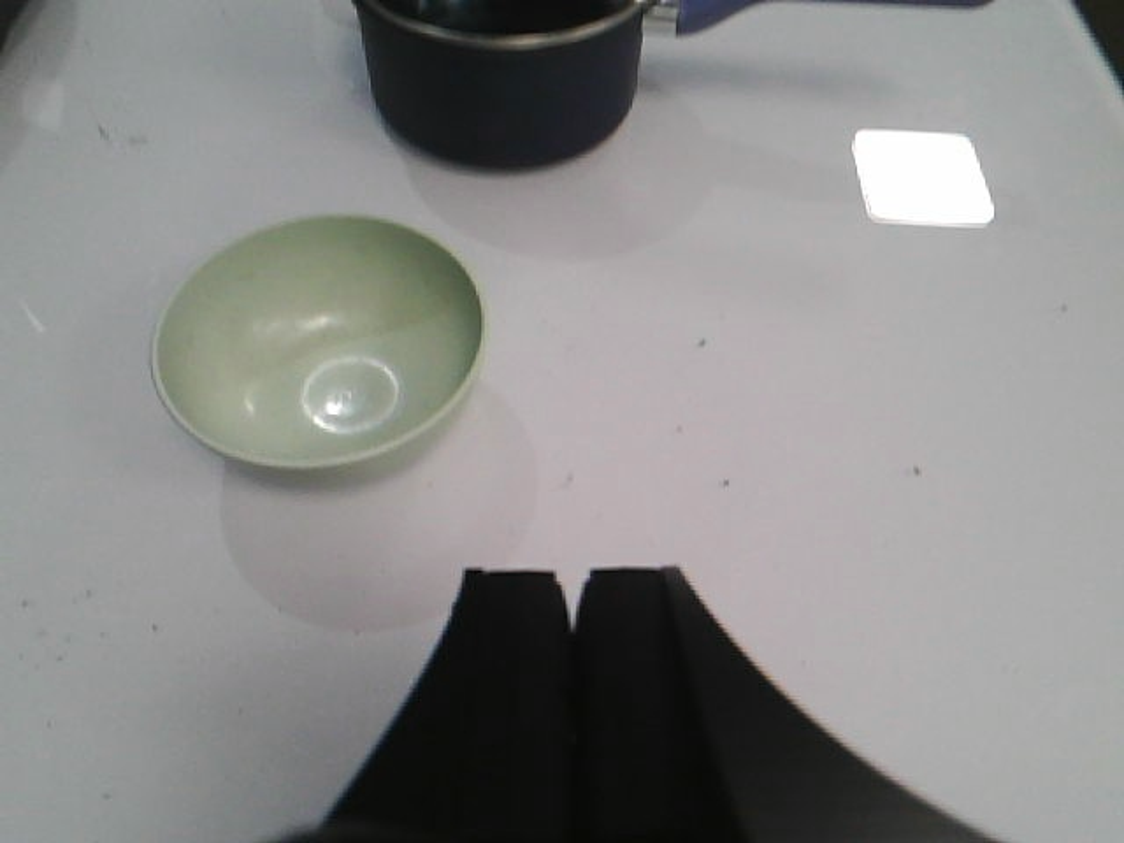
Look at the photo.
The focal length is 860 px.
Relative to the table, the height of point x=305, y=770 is 0.0 centimeters.
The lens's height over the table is 34.1 centimeters.
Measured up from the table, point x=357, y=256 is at 3.0 centimeters.
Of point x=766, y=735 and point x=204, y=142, point x=204, y=142 is lower.
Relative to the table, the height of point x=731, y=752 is 25.9 centimeters.
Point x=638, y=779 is 25.5 centimeters above the table.
